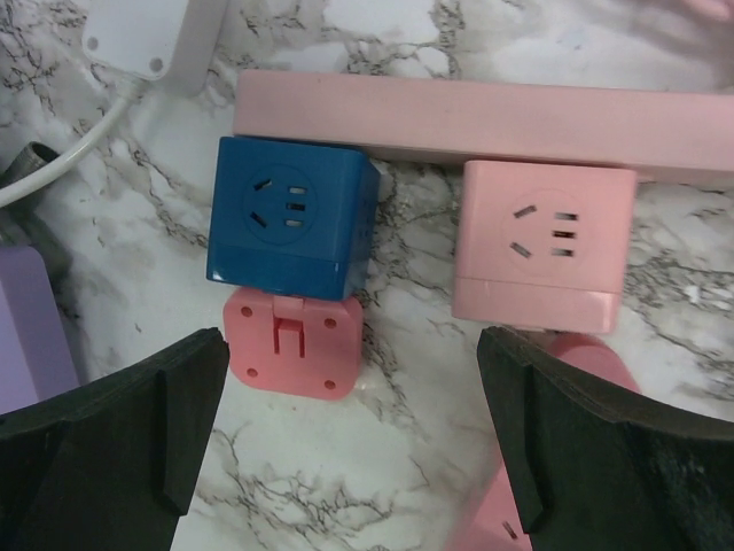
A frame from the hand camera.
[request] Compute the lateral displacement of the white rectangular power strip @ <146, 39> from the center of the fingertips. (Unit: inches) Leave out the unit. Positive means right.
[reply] -3.9
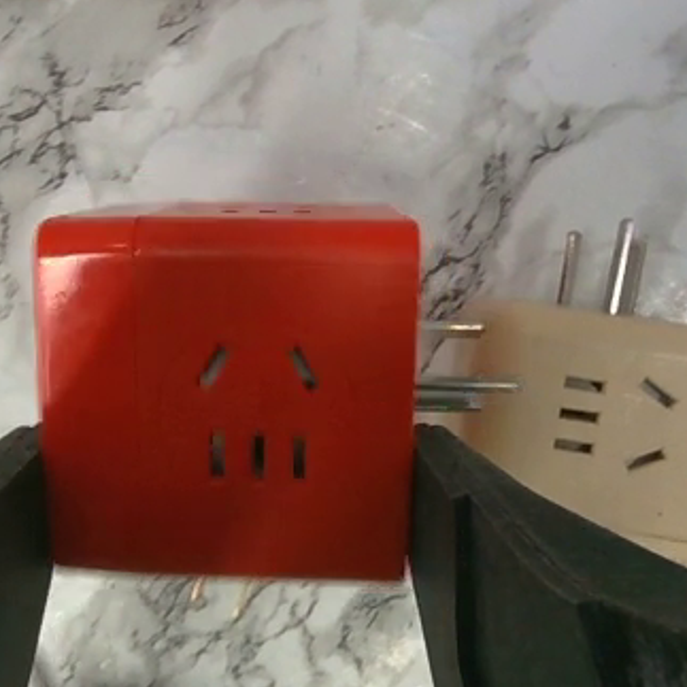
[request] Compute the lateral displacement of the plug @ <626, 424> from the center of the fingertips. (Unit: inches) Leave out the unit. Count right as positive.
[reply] 3.1
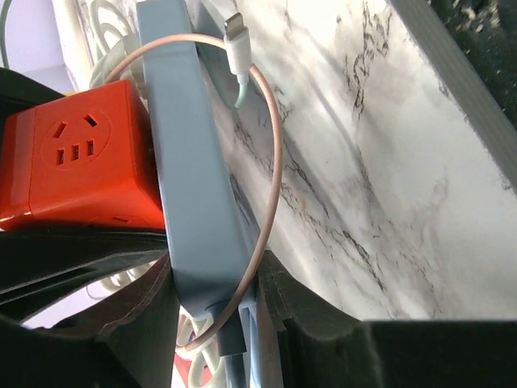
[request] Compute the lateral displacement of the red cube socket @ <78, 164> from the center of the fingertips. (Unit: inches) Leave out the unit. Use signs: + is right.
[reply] -2.2
